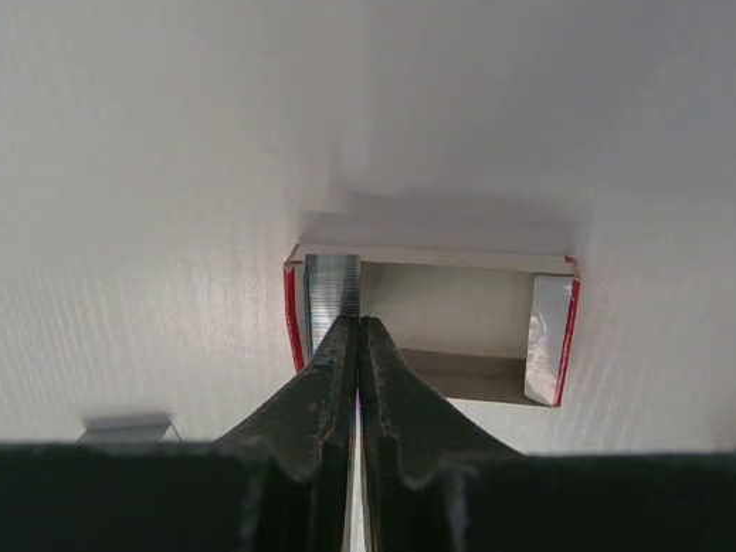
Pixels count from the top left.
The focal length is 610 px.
Q1. I'd like the distance from the camera to point (33,185). Use mm. Roughly is fine. Tell me briefly.
A1. Approximately 161 millimetres.

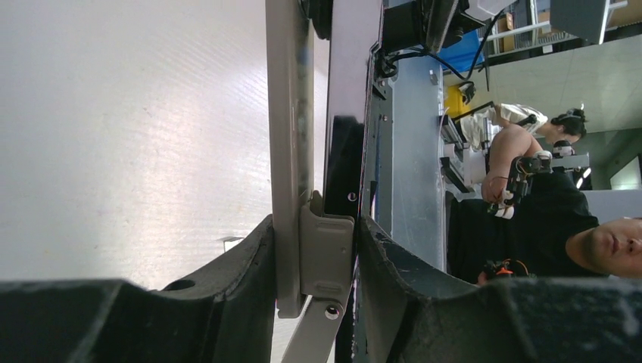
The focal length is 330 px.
Q2. I'd like the distance from the camera to point (88,187). Use mm. Roughly is fine. Tell me briefly.
A2. Approximately 160 millimetres.

